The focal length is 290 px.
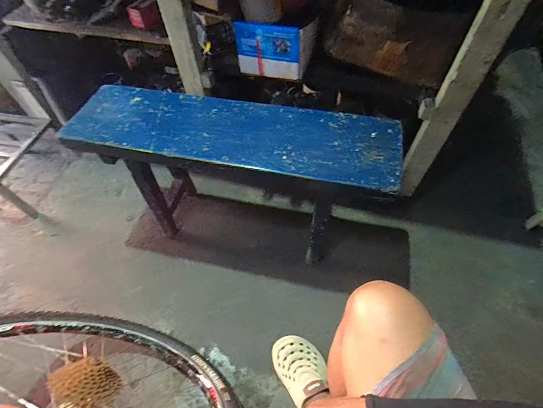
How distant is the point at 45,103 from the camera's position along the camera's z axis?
1191 millimetres

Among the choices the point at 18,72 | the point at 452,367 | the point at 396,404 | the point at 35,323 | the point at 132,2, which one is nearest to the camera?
the point at 396,404

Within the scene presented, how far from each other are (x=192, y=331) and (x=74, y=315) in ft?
1.070

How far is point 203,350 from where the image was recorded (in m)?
0.863

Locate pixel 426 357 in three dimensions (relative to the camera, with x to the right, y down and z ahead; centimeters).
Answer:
(20.5, 20.2, 38.4)

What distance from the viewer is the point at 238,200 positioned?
1179 mm

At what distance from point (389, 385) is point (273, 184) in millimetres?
810

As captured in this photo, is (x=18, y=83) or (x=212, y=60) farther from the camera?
(x=18, y=83)

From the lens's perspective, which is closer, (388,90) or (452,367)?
(452,367)

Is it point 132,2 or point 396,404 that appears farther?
point 132,2

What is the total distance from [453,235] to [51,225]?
4.898ft

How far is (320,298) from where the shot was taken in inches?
36.55

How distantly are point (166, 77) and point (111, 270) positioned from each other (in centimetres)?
74.8

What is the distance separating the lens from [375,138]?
692 millimetres

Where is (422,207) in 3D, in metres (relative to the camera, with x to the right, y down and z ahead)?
(0.549, 0.011, 1.063)

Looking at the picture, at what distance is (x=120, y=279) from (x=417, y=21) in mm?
1119

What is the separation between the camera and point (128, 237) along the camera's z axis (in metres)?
1.075

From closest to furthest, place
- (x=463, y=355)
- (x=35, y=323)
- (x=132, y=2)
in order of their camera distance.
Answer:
(x=35, y=323) → (x=463, y=355) → (x=132, y=2)

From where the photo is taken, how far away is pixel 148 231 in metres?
1.085

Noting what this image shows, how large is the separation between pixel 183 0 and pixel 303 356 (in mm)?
968

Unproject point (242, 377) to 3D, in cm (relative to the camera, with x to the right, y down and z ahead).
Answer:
(-8.1, 48.5, 81.8)

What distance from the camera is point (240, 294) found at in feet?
3.216

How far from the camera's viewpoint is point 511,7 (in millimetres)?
542
